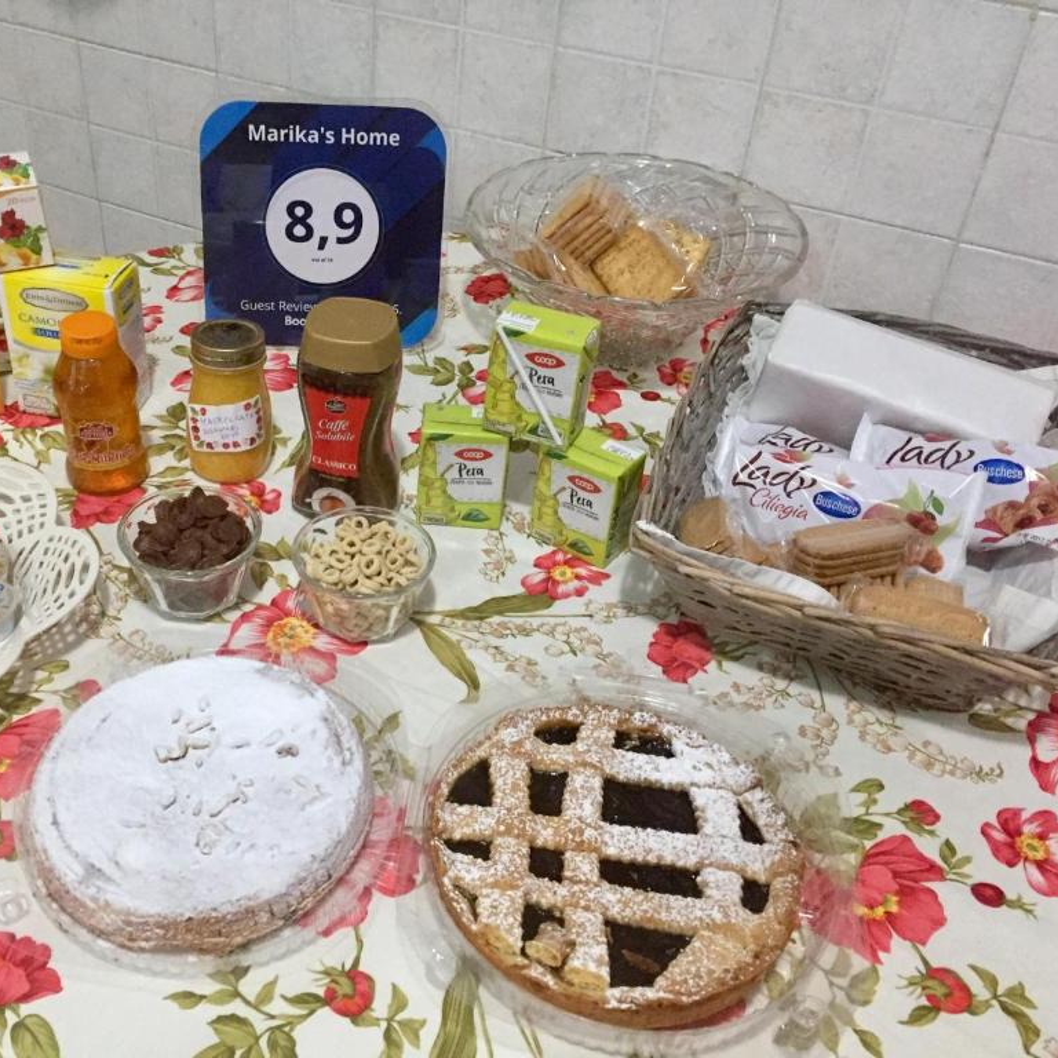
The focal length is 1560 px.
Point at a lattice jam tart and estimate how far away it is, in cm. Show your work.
Position in the image: (616, 864)
Endpoints: (438, 784), (785, 940)
Span in pixels = sqrt((785 - 438)**2 + (940 - 784)**2) = 380 px
Physical span ~ 21.5 cm
Depth = focal length * physical span / span in pixels = 1560 * 21.5 / 380 = 88.3 cm
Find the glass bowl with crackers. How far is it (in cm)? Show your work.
Position in the image: (635, 244)
Endpoints: (466, 225), (802, 261)
Span in pixels = sqrt((802 - 466)**2 + (261 - 225)**2) = 338 px
Physical span ~ 27.2 cm
Depth = focal length * physical span / span in pixels = 1560 * 27.2 / 338 = 125.5 cm
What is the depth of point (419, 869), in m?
0.885
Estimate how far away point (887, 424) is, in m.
1.087
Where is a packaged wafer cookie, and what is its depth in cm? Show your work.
Position in the image: (852, 500)
Endpoints: (722, 477), (973, 520)
Span in pixels = sqrt((973 - 722)**2 + (520 - 477)**2) = 255 px
Physical span ~ 16.9 cm
Depth = focal length * physical span / span in pixels = 1560 * 16.9 / 255 = 103.4 cm
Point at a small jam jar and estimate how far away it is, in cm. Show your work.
Position in the image: (227, 402)
Endpoints: (226, 320), (229, 484)
Span in pixels = sqrt((229 - 226)**2 + (484 - 320)**2) = 164 px
Physical span ~ 11.8 cm
Depth = focal length * physical span / span in pixels = 1560 * 11.8 / 164 = 112.2 cm
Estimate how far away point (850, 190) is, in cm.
126.3
